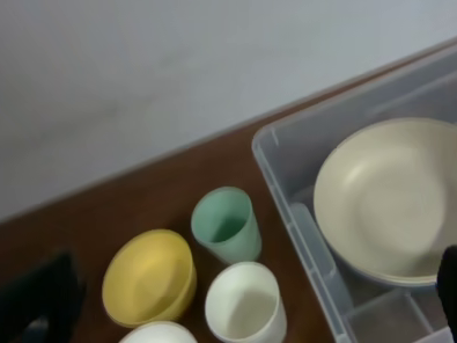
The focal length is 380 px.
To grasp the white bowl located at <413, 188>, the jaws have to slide right.
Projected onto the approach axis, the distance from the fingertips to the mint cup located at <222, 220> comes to 31 centimeters.
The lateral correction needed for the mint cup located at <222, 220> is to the left.
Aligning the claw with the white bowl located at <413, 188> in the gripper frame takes 19 centimeters to the right and 19 centimeters down.
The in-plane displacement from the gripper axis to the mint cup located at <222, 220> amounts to 5 centimeters to the left and 23 centimeters down.
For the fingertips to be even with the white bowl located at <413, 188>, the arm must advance 32 centimeters.
